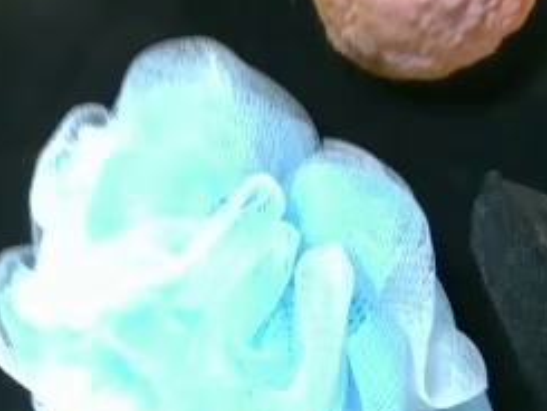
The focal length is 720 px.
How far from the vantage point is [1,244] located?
278mm

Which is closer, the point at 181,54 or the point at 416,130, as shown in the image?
the point at 181,54

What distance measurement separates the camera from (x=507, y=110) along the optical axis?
27.7cm

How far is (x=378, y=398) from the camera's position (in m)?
0.184

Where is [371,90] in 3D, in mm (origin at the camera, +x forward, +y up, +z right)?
(279, 42, 35)

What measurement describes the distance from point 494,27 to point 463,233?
7.4 centimetres

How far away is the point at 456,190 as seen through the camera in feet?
0.904

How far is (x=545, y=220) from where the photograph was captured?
0.364 ft

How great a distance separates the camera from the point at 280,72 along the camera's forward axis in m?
0.280

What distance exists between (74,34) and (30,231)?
0.081 metres

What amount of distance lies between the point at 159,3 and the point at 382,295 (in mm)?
155

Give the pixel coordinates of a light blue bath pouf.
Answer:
[228,304]

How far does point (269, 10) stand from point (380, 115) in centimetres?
5.8

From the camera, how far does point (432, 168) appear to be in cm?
27.6

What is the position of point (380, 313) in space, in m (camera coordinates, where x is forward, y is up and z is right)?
(0.191, -0.028, 0.026)

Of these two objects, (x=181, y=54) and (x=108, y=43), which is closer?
(x=181, y=54)

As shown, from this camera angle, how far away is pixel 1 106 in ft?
0.927

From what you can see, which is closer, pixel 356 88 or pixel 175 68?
pixel 175 68
